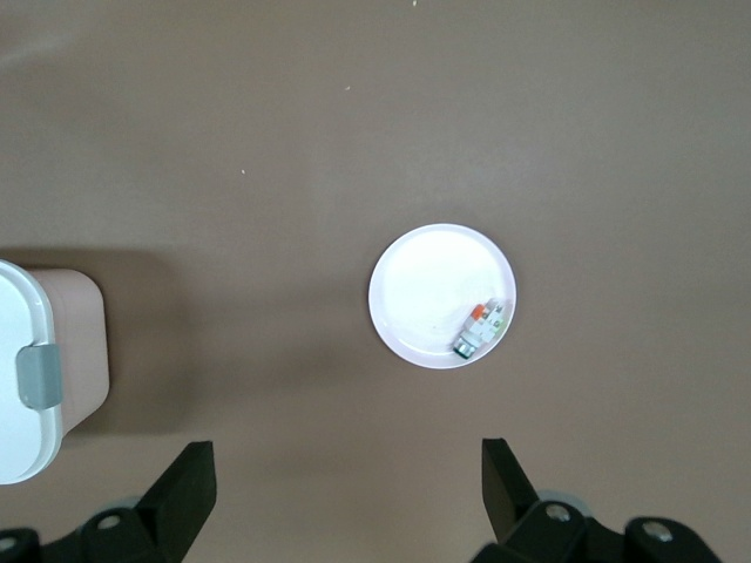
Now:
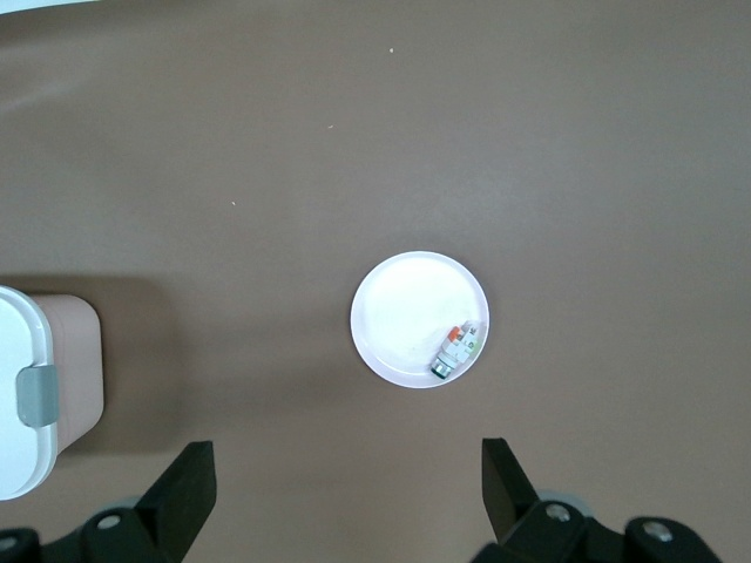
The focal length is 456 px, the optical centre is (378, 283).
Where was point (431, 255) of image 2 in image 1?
[455, 227]
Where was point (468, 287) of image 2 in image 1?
[494, 263]
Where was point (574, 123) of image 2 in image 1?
[612, 85]
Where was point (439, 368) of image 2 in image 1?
[462, 348]
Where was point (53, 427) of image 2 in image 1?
[57, 409]
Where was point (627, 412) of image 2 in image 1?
[657, 394]
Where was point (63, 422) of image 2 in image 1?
[68, 404]
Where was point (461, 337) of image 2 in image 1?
[486, 315]
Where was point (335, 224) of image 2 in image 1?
[352, 194]
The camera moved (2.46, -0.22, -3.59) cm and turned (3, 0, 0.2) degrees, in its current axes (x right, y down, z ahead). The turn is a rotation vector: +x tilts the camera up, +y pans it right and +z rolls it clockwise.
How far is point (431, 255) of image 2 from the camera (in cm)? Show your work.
In image 1: (455, 227)
Lens distortion: small
With the camera's turn undone = (455, 227) rotated by (-3, 0, -0.2) degrees = (454, 251)
Disparity in x = 454 − 431 = 23 px
Pixels from centre = 454 − 378 = 76 px
Depth = (focal length × move right − pixels from centre × move ahead) / disparity = (456 × 2.46 − 76 × (-3.59)) / 23 = (1121.76 − (-272.84)) / 23 = 1394.6 / 23 = 60.6 cm
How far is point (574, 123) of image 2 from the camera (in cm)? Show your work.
In image 1: (612, 85)
Lens distortion: small
With the camera's turn undone = (612, 85) rotated by (-3, 0, -0.2) degrees = (606, 112)
Disparity in x = 606 − 574 = 32 px
Pixels from centre = 606 − 378 = 228 px
Depth = (focal length × move right − pixels from centre × move ahead) / disparity = (456 × 2.46 − 228 × (-3.59)) / 32 = (1121.76 − (-818.52)) / 32 = 1940.28 / 32 = 60.6 cm
